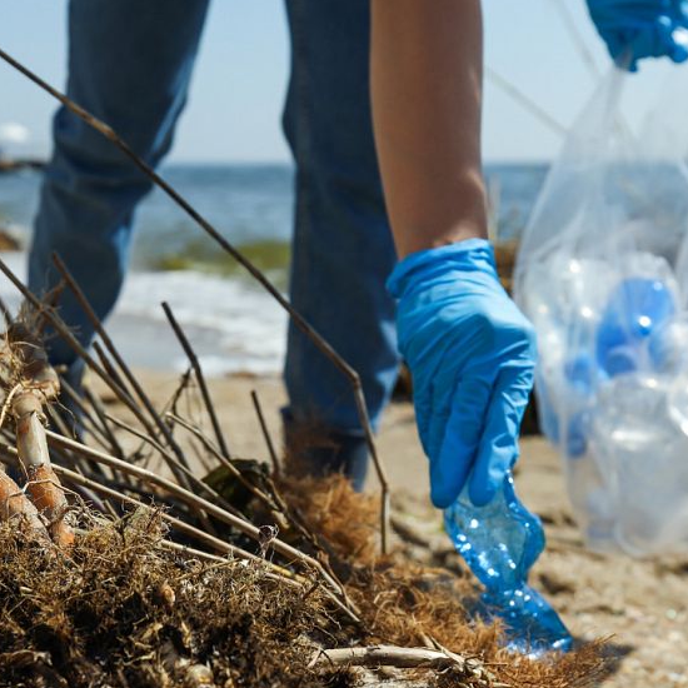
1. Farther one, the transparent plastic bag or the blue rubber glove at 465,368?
the transparent plastic bag
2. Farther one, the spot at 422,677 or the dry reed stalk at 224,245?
the dry reed stalk at 224,245
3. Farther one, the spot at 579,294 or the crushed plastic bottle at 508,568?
the spot at 579,294
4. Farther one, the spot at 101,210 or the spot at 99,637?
the spot at 101,210
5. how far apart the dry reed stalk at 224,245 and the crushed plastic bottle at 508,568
about 14.2 inches
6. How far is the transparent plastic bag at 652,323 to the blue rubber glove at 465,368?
about 22.0 inches
